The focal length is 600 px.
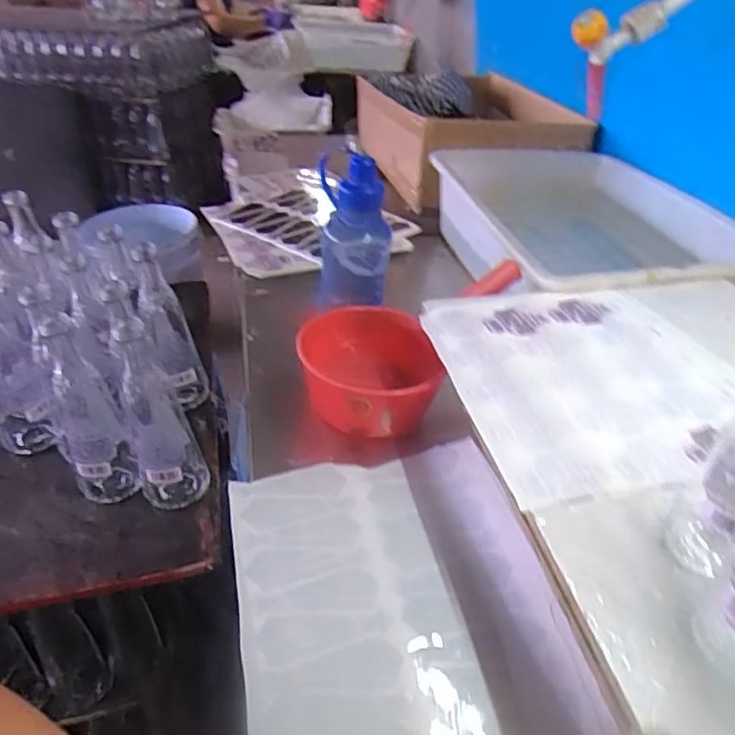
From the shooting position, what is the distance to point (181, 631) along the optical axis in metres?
0.764

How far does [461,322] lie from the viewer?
0.671 metres

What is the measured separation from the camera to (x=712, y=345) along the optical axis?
0.660m

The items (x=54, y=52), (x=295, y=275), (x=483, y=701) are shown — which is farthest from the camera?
(x=54, y=52)

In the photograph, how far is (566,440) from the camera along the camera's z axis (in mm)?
508

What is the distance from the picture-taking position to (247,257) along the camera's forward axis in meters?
0.974

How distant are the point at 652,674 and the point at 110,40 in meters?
2.359

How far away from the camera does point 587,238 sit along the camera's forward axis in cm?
110.9

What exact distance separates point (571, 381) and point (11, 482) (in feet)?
2.017

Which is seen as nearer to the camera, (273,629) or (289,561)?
(273,629)

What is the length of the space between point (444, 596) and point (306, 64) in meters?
2.241

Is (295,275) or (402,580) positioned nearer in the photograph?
(402,580)

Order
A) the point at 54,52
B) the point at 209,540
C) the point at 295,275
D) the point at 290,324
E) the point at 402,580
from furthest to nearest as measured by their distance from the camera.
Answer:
the point at 54,52 > the point at 295,275 > the point at 290,324 > the point at 209,540 > the point at 402,580

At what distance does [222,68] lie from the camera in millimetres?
2274

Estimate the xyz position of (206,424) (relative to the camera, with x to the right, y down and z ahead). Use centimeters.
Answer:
(-20.1, 7.1, 74.9)

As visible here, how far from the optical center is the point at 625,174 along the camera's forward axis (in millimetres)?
1154

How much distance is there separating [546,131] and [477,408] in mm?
848

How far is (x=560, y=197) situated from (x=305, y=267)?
20.72 inches

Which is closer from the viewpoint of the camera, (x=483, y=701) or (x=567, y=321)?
(x=483, y=701)

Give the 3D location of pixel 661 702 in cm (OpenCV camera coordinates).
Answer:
(16.9, 19.3, 34.6)

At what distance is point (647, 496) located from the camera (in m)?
0.464

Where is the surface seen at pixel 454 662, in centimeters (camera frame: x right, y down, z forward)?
(6.7, 22.7, 46.2)

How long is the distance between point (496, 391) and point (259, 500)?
0.823 feet
